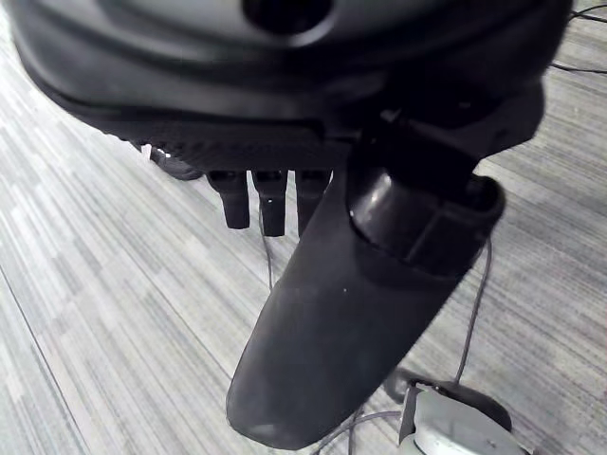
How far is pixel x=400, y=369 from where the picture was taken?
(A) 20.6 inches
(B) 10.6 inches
(A) 20.6 inches
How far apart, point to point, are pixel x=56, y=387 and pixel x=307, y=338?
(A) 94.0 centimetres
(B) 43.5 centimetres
(A) 94.0 centimetres
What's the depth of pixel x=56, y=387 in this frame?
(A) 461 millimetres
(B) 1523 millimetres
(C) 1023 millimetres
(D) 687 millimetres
(D) 687 millimetres
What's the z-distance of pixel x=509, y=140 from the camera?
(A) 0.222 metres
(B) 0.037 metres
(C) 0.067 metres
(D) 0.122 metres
(C) 0.067 metres
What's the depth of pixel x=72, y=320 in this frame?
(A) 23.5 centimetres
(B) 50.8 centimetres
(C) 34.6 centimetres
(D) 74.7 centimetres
(D) 74.7 centimetres
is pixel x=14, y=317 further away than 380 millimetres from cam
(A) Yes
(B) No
(A) Yes
